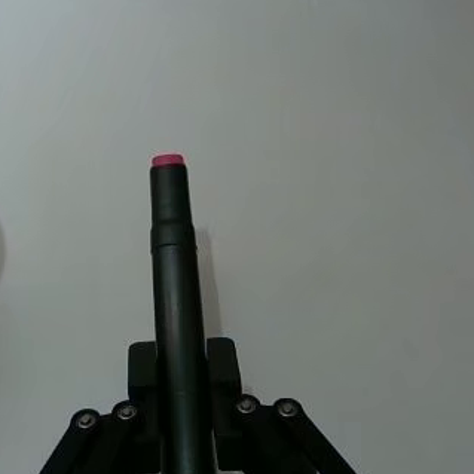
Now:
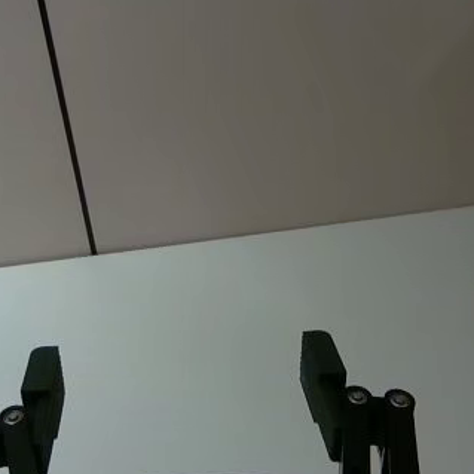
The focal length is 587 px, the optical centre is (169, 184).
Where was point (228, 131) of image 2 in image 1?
out of view
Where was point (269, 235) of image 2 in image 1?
out of view
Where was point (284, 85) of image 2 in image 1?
out of view
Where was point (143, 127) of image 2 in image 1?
out of view
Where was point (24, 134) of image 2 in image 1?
out of view
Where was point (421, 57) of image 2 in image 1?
out of view
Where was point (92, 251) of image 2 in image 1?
out of view
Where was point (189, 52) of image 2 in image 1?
out of view
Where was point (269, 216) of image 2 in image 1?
out of view
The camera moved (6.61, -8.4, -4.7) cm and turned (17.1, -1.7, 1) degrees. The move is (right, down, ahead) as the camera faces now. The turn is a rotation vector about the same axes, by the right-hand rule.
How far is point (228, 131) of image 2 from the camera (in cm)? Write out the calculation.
Match in image 1: out of view, so can't triangulate
Depth ≈ 42.2 cm
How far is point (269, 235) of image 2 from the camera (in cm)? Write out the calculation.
Match in image 1: out of view, so can't triangulate
Depth ≈ 47.3 cm
